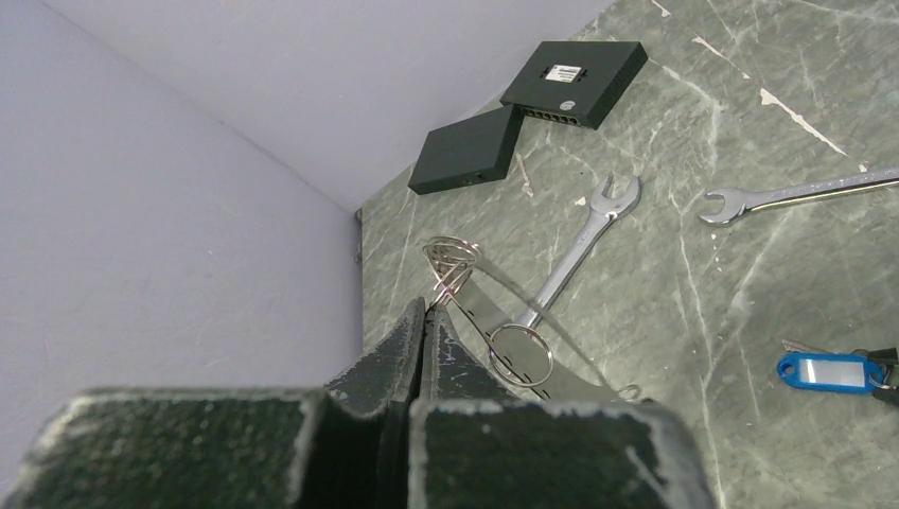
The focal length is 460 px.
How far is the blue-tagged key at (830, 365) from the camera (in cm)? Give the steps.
True size ≈ 2.2 cm
Edges: (829, 390), (831, 353)
Size in the image = √((831 - 829)² + (390 - 353)²) = 37 px
Depth = focal length × true size / size in the image = 460 × 2.2 / 37 = 27.4 cm
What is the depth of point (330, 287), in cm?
64.6
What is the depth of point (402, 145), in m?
0.716
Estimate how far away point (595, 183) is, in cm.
46.7
